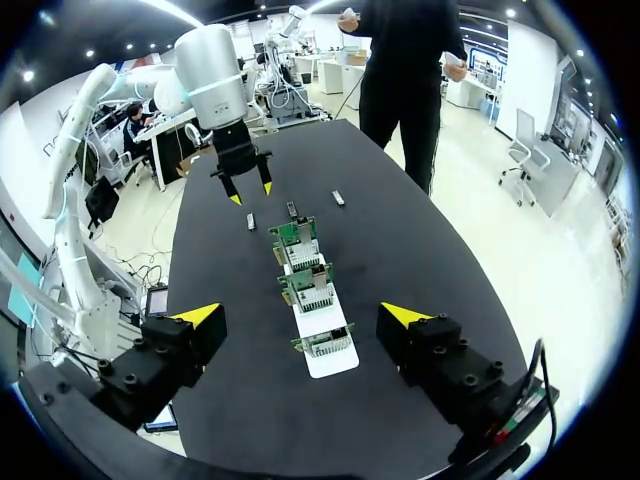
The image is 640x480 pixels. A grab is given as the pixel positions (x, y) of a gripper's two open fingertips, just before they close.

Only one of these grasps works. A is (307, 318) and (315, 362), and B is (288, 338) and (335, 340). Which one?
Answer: A

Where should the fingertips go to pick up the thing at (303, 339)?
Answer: [[324, 359], [329, 316]]

